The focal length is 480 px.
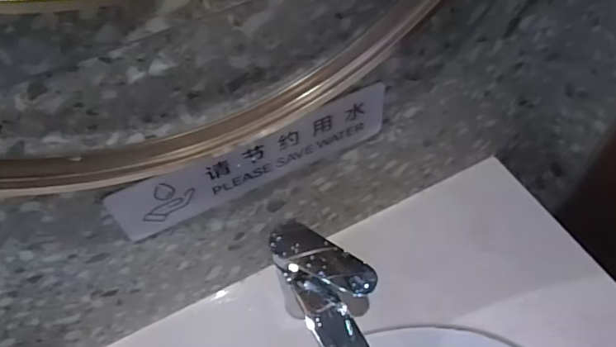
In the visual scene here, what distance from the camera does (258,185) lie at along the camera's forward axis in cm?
51.8

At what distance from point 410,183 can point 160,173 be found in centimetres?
38.4

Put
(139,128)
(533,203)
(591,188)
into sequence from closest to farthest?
(139,128) < (533,203) < (591,188)

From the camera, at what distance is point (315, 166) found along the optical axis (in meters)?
0.54

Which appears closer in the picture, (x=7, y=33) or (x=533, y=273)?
(x=7, y=33)

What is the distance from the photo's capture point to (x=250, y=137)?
459 millimetres

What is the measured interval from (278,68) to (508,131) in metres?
0.45

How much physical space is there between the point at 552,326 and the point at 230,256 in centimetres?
40.8

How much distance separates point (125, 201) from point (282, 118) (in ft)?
0.54

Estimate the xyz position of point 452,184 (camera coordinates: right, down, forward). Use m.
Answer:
(0.215, 0.017, 0.714)

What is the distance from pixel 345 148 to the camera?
0.55 metres

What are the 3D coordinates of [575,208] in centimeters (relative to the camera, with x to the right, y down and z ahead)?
(48.2, 6.3, 86.1)

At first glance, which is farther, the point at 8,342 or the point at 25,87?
the point at 8,342

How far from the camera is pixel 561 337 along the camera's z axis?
581mm

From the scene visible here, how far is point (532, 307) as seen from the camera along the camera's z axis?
1.982 ft

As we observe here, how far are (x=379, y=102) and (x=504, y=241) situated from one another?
29.0cm

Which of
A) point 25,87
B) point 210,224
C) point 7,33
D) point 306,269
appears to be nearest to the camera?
point 7,33

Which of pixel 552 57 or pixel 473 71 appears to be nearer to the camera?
pixel 473 71

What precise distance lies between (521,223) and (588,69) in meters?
0.22

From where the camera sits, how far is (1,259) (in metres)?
0.42

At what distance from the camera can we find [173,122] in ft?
1.32

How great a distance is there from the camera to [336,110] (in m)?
0.49

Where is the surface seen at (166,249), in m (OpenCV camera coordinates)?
(-0.157, 0.085, 0.531)
